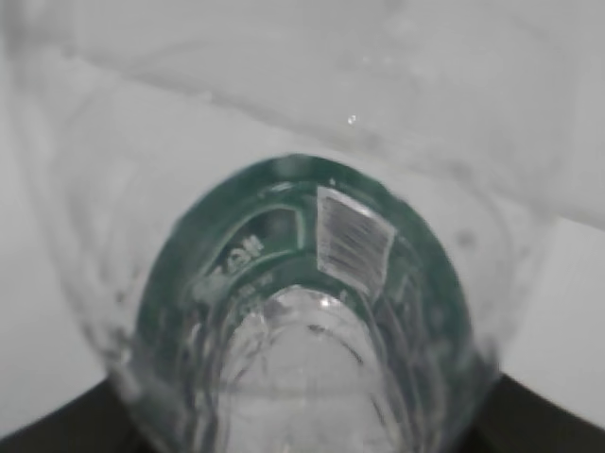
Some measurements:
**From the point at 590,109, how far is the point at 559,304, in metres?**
Approx. 0.144 m.

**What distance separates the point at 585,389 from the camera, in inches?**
Approx. 11.8 in.

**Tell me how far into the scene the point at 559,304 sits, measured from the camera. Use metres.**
Approx. 0.344 m.

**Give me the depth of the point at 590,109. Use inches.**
Approx. 13.3 in.

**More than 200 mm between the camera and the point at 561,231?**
Yep.

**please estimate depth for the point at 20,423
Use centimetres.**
Approx. 25.6 cm.

